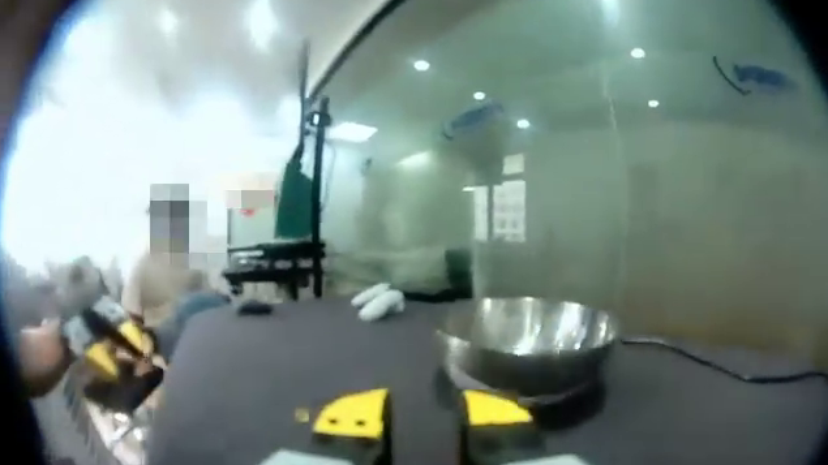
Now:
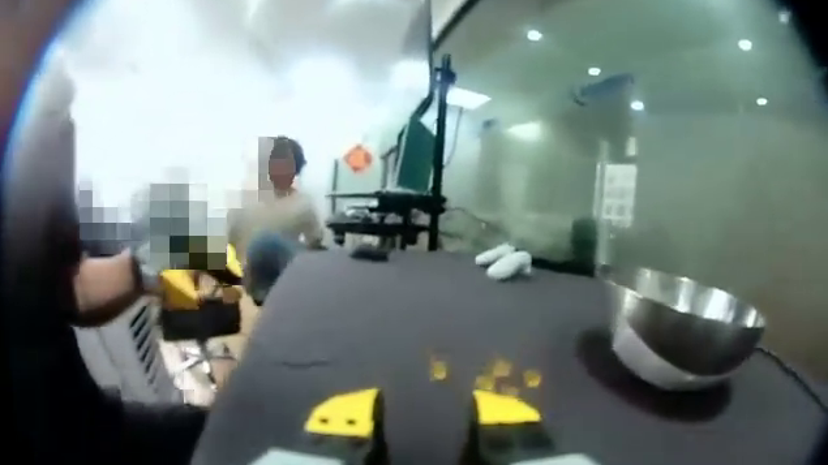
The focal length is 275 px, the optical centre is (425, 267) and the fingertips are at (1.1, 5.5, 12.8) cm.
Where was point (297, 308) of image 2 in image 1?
[201, 366]
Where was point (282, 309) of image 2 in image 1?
[188, 368]
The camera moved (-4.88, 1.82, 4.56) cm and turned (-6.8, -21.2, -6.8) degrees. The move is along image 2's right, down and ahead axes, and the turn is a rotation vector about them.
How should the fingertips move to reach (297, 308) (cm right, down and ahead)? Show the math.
Match in image 1: (201, 366)
Lens distortion: too large to triangulate
Depth ≈ 32.1 cm
Right of the camera ≈ -16.3 cm
Down from the camera ≈ 5.1 cm
Offset = (right, down, depth) − fingertips = (-16.3, 5.1, 32.1) − (1.1, 5.5, 12.8) = (-17.4, -0.4, 19.3) cm
Is that point where the fingertips would close? no
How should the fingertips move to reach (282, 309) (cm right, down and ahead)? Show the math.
Match in image 1: (188, 368)
Lens distortion: too large to triangulate
Depth ≈ 31.1 cm
Right of the camera ≈ -18.2 cm
Down from the camera ≈ 5.3 cm
Offset = (right, down, depth) − fingertips = (-18.2, 5.3, 31.1) − (1.1, 5.5, 12.8) = (-19.3, -0.2, 18.3) cm
Is that point where the fingertips would close? no
